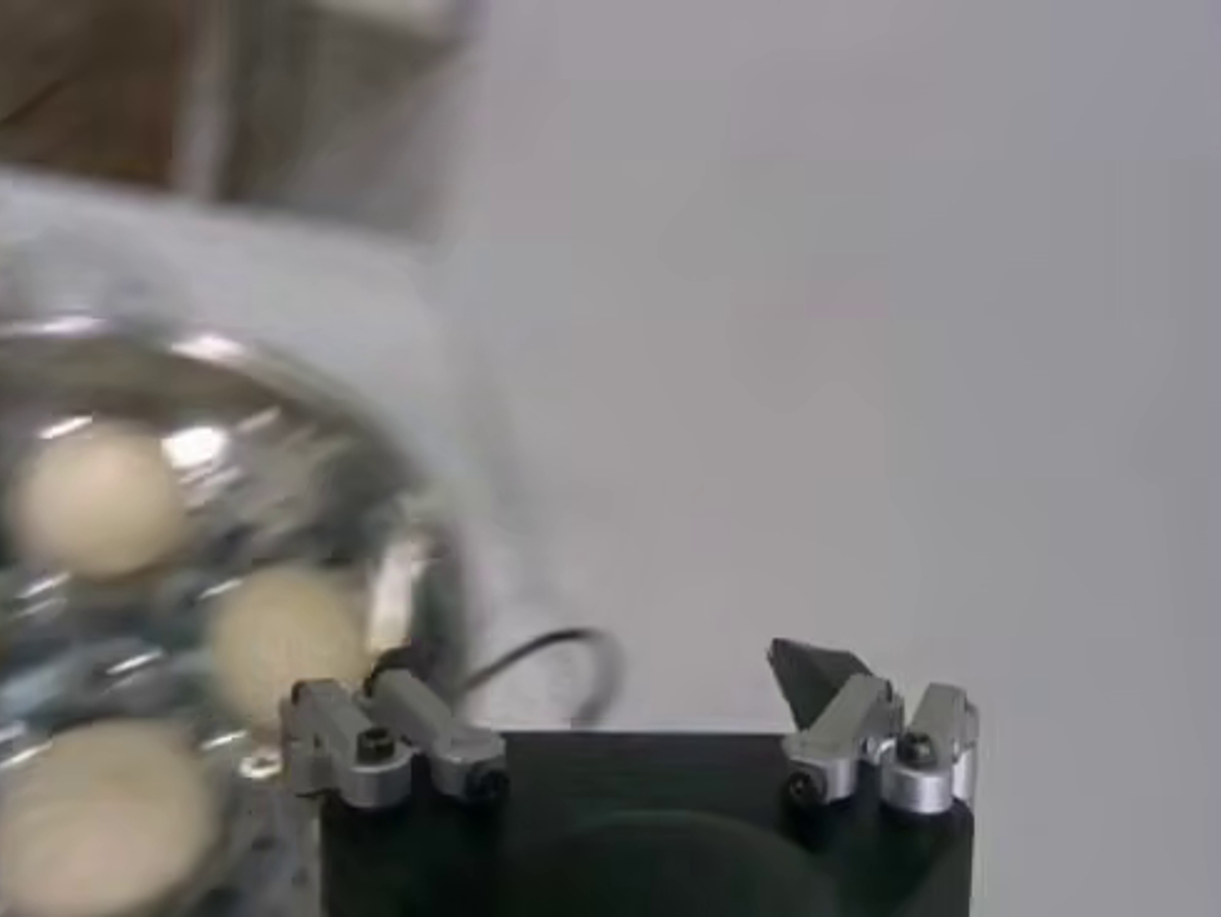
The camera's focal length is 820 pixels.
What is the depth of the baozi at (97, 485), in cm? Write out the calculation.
Physical size: about 7.2 cm
Edge pixels: (97, 422), (97, 579)
Size in the image = 579 - 422 = 157 px
Depth = focal length * physical size / size in the image = 820 * 7.2 / 157 = 37.6 cm
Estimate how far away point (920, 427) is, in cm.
36.9
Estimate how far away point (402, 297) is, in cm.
81.5
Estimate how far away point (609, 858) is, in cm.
12.9
